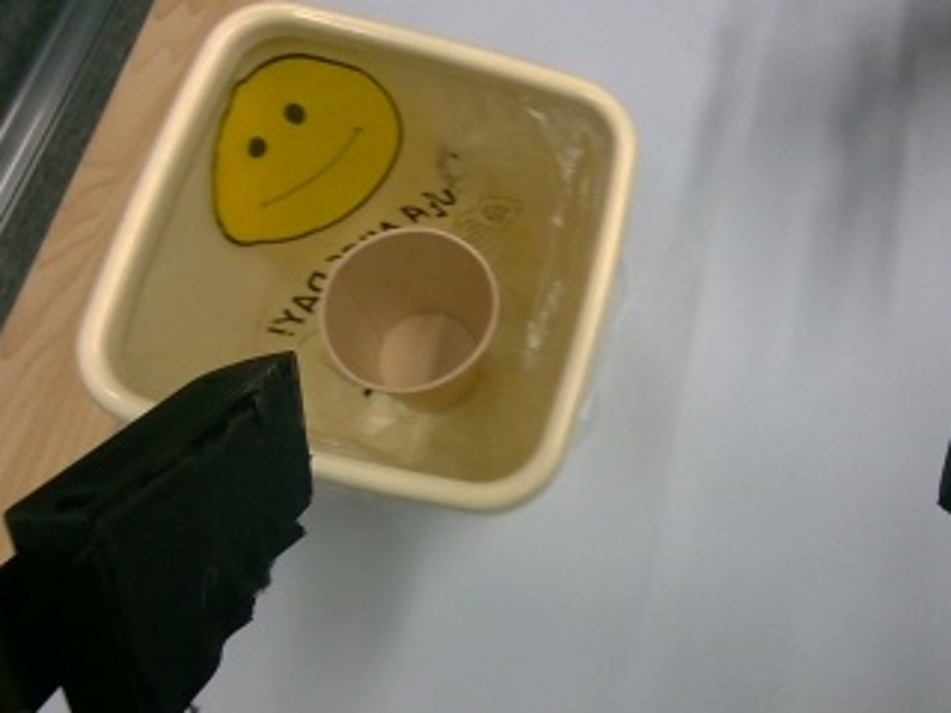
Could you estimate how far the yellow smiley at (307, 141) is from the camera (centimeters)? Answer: 26.3 cm
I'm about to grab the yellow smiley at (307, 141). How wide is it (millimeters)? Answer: 68 mm
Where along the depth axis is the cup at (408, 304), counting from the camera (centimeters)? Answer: 33.0 cm
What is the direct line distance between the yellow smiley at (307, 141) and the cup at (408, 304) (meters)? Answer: 0.095 m
